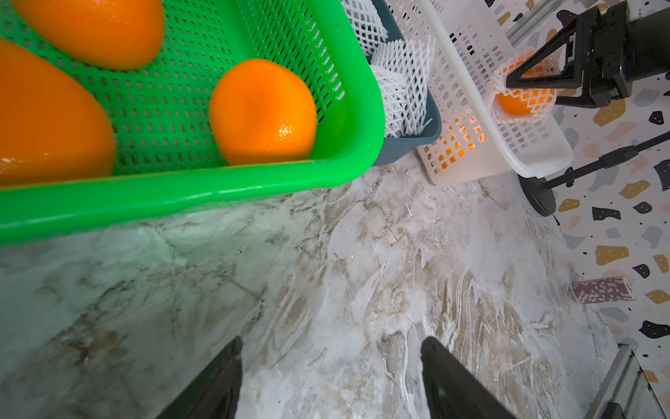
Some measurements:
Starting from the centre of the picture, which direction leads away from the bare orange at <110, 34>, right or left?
right
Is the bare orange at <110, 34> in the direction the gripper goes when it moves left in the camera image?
yes
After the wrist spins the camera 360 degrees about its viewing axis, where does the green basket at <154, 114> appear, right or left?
left
